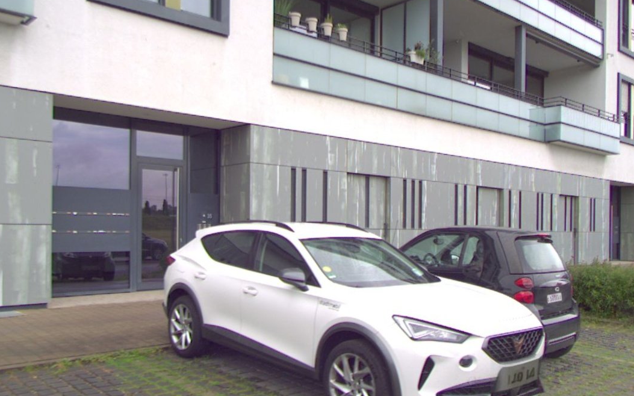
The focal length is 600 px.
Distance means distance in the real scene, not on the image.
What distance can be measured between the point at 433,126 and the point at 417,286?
11.5 meters

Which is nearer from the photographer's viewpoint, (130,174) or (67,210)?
(67,210)

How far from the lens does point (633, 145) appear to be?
25668 mm

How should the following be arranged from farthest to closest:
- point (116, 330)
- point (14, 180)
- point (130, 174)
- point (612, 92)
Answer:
point (612, 92)
point (130, 174)
point (14, 180)
point (116, 330)

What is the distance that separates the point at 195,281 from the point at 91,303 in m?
4.13

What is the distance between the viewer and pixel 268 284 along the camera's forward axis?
551 cm

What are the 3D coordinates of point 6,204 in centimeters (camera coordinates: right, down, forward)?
(-465, 9, 867)

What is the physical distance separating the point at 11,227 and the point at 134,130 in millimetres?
3320

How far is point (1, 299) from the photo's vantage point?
8.56 meters

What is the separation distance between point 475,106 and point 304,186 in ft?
23.2

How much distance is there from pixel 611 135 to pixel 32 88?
20475mm

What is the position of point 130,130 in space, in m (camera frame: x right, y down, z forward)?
(-3.56, -1.24, 11.29)

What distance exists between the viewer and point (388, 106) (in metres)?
14.9

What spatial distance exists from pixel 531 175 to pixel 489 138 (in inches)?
104

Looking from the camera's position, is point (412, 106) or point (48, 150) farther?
point (412, 106)

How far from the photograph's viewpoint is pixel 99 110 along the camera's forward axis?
10736mm

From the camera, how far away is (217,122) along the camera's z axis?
39.4 feet

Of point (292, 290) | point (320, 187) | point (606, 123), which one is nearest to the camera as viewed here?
point (292, 290)

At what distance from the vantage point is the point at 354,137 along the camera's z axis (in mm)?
13999

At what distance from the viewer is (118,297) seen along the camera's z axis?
10440mm

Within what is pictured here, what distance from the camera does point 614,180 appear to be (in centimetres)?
2614

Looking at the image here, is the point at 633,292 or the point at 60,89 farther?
the point at 633,292

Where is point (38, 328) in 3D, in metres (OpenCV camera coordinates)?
(-3.57, 1.61, 7.37)
